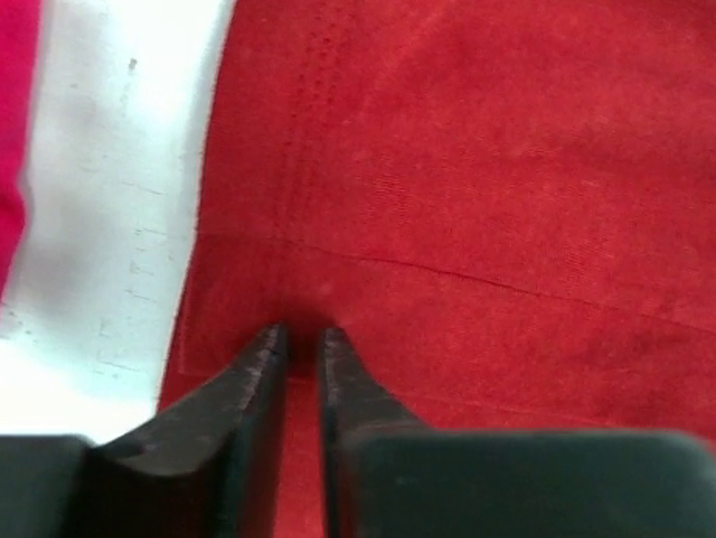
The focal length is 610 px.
Which is nearer in depth, the spot at pixel <531, 171> or the spot at pixel <707, 429>? Answer: The spot at pixel <531, 171>
i need the depth for the spot at pixel <218, 153>
Use inches. Answer: 5 inches
How far is the spot at pixel <277, 159> from me, looking through this camera? Use inches. Answer: 5 inches
How far is the spot at pixel <101, 185> from where the picture was taken? Use inches. Answer: 5 inches
Estimate how far from the lens the spot at pixel <156, 24> is. Use inches. Answer: 5 inches
How far from the camera would you say the spot at pixel <24, 184> is? Use inches. Answer: 5 inches
Kindly provide the distance between the spot at pixel <707, 429> and the spot at pixel <156, 24>. Use inches. Answer: 7 inches
